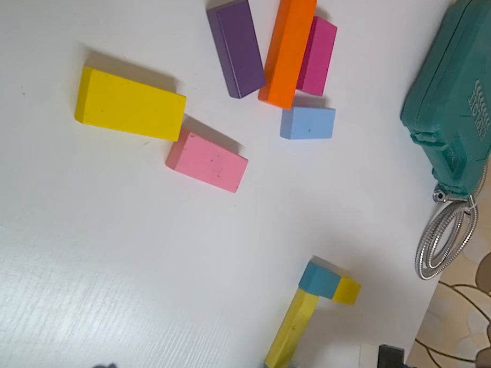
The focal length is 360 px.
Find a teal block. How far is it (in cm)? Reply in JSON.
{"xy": [319, 282], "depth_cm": 41.6}
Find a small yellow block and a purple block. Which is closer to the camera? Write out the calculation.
Small yellow block: at (118, 103), depth ≈ 21.2 cm
Purple block: at (233, 29), depth ≈ 25.5 cm
Depths: 21.2 < 25.5
Answer: small yellow block
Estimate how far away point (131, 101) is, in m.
0.22
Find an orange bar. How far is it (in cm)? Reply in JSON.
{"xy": [297, 9], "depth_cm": 29.0}
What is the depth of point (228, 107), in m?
0.28
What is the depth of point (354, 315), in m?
0.53
